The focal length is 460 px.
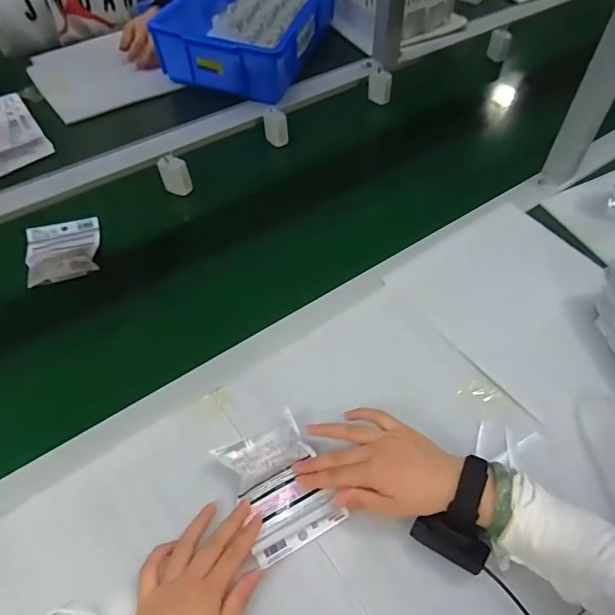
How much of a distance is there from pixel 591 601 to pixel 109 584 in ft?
1.404

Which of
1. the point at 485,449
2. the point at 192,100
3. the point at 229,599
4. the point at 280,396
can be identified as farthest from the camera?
the point at 192,100

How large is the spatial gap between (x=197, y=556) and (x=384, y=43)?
0.954 metres

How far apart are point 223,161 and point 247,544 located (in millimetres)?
623

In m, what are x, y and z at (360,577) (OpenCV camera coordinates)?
(0.051, 0.258, 0.408)

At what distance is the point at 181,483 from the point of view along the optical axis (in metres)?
0.472

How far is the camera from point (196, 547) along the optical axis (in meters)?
0.412

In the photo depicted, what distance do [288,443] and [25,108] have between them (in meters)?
0.774

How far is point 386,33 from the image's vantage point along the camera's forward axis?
3.057ft

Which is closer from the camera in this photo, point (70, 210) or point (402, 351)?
point (402, 351)

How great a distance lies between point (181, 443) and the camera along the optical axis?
0.497m

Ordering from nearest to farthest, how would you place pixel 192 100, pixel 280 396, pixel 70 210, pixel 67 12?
pixel 280 396
pixel 70 210
pixel 192 100
pixel 67 12

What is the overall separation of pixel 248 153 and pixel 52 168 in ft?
1.038

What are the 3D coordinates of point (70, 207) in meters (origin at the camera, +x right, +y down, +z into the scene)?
(-0.375, -0.154, 0.782)

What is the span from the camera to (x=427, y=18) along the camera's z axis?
1.024 metres

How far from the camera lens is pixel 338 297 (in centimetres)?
61.3

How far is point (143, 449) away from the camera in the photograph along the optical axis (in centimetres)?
49.6

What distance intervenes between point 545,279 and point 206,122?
0.636m

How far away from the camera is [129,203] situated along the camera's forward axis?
0.810m

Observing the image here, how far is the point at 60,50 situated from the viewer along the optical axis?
1038 mm

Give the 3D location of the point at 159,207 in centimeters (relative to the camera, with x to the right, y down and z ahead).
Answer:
(-24.9, -16.5, 82.1)

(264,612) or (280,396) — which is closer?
(264,612)

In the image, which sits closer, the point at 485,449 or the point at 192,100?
the point at 485,449
